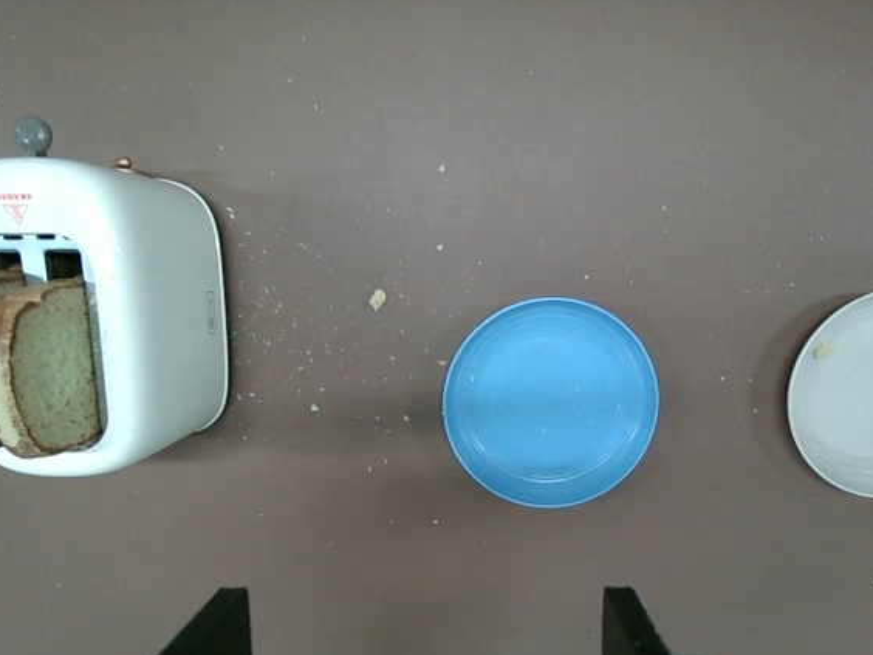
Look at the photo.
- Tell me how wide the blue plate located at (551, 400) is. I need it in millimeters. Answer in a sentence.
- The estimated width of the blue plate located at (551, 400) is 200 mm.
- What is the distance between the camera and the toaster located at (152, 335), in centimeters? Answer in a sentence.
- Relative to the camera, the toaster located at (152, 335) sits at a depth of 43.0 cm.
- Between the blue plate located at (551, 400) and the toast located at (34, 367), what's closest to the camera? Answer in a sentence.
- Checking the blue plate located at (551, 400) against the toast located at (34, 367), the one with less depth is the toast.
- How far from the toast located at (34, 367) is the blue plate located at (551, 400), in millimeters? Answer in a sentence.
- The blue plate located at (551, 400) and the toast located at (34, 367) sit about 404 mm from each other.
